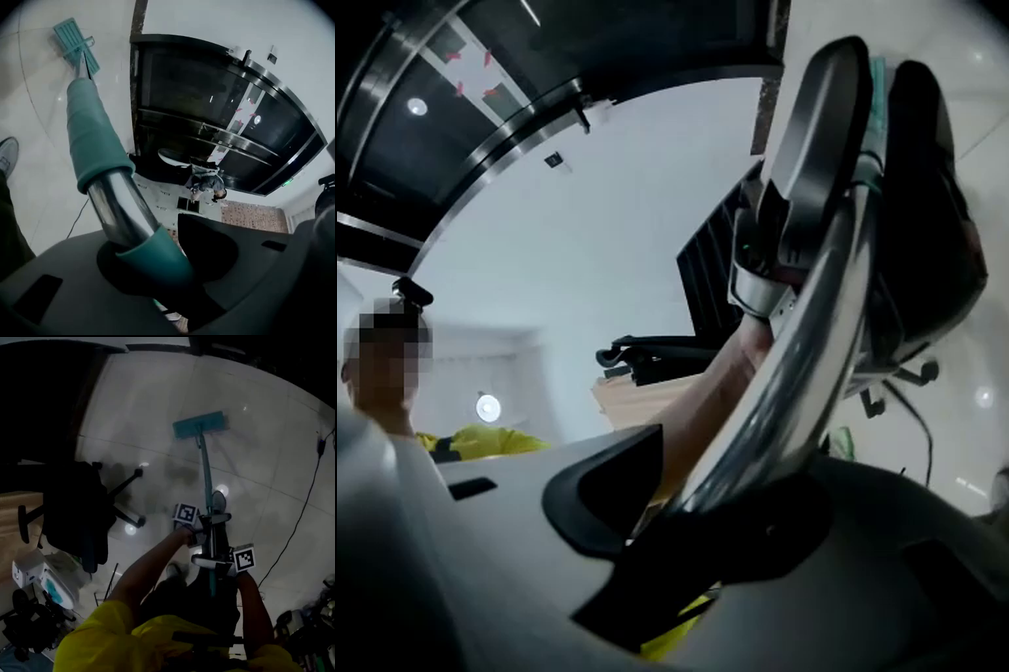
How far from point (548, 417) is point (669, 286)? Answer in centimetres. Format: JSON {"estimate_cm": 307}
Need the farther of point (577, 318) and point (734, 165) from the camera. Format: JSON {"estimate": "point (577, 318)"}
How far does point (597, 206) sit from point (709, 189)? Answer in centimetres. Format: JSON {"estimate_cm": 83}
